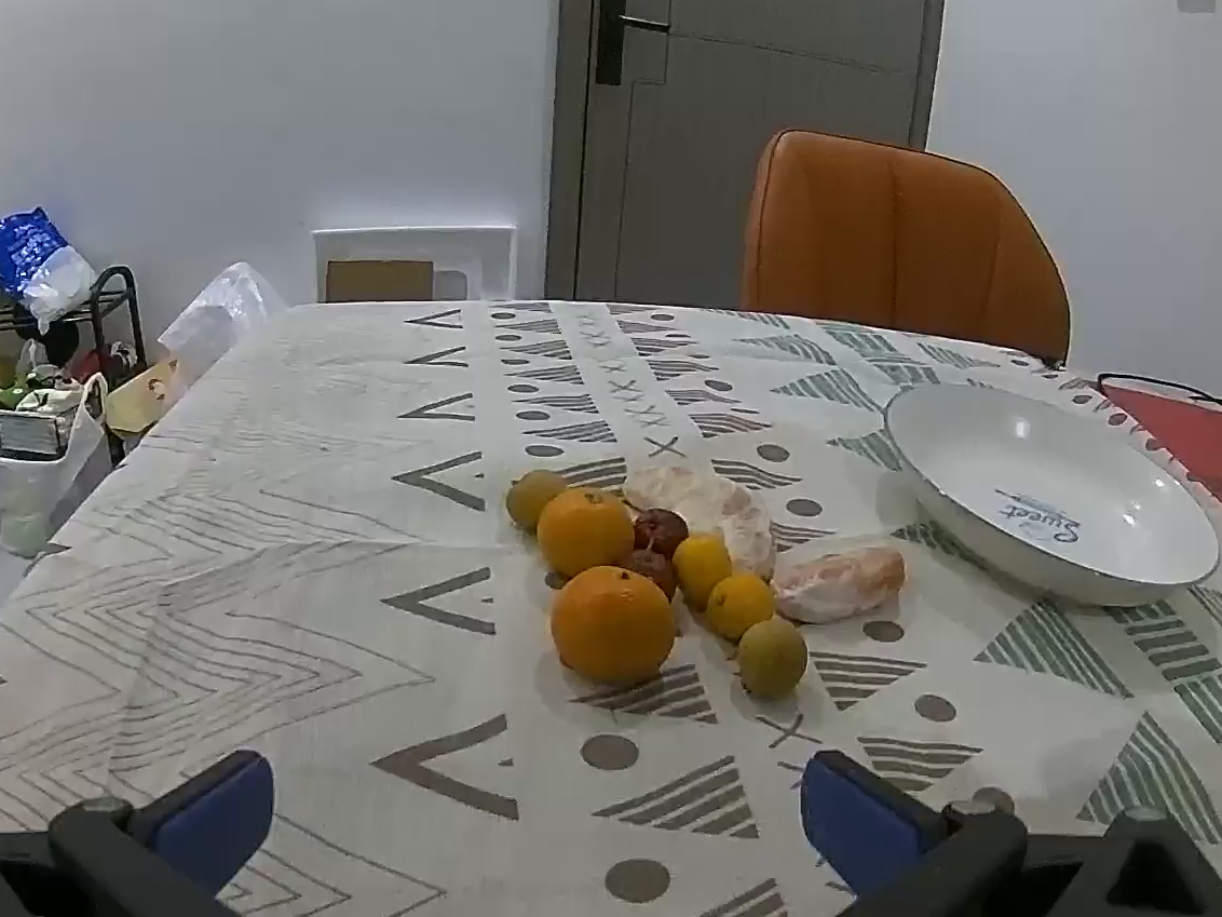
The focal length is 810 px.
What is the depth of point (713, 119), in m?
1.57
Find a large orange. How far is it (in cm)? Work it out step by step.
Pixel: (611, 622)
Opposite edges: (553, 610), (673, 642)
Span in the image = √((673 - 553)² + (642 - 610)²) = 124 px
Physical span ≈ 4.2 cm
Distance = focal length × physical span / span in the image = 810 × 4.2 / 124 = 27.4 cm
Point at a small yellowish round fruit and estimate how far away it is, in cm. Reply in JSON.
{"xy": [773, 652], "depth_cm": 27.2}
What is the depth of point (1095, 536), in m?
0.37
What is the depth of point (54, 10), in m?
1.27
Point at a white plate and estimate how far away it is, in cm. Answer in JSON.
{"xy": [1043, 491], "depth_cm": 40.7}
